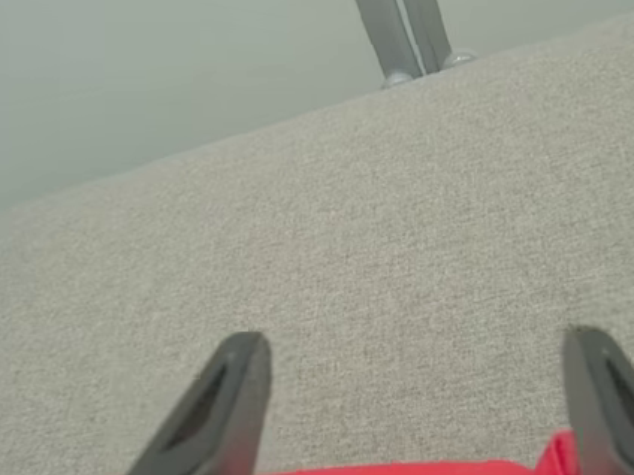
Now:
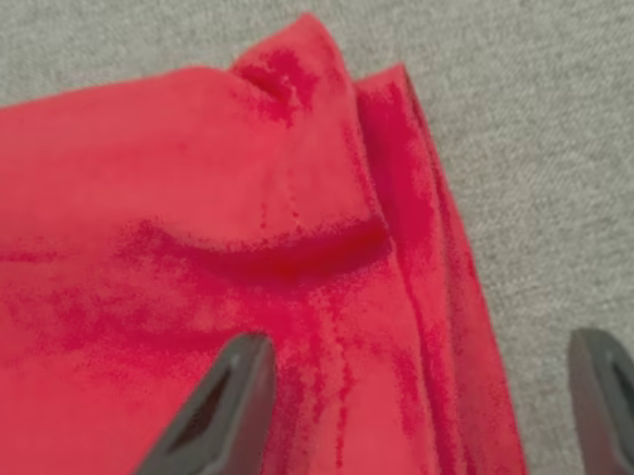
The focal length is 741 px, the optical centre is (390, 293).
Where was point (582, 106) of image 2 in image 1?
out of view
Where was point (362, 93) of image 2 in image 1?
out of view
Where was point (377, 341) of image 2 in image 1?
out of view
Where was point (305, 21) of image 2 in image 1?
hidden
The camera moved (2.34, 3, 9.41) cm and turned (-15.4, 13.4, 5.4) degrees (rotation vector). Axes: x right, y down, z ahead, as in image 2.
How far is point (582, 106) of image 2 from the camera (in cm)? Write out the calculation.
Same point in image 1: out of view, so can't triangulate
Depth ≈ 13.1 cm
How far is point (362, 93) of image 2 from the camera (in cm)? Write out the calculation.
Same point in image 1: out of view, so can't triangulate
Depth ≈ 12.5 cm
